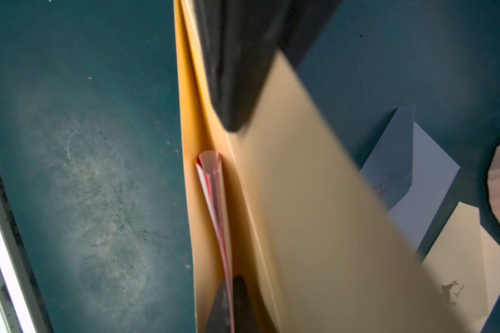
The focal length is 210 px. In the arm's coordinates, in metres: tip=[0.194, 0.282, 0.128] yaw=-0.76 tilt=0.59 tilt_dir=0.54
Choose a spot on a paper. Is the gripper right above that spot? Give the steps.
Paper: at (468, 264)
Where the gripper would land: (225, 292)
Error right in the image ≈ 0.303 m
Error up in the image ≈ -0.029 m (measured in the arm's xy plane; from this camera angle, the point appears above the landing spot)
Image right, in the arm's axes = (cos(yaw), sin(yaw)) = (cos(-0.76), sin(-0.76)) = (0.725, -0.689)
Image up, in the arm's axes = (-sin(yaw), cos(yaw)) = (0.689, 0.725)
Move = error right × image right + error up × image up = 0.303 × (0.725, -0.689) + (-0.029) × (0.689, 0.725) = (0.200, -0.230) m
Goal = tip + move = (0.194, 0.282) + (0.200, -0.230) = (0.394, 0.052) m
Length of the move = √(0.200² + (-0.230)²) = 0.305 m
Lined up (within 0.02 m)? 0.305 ≥ 0.02, so no
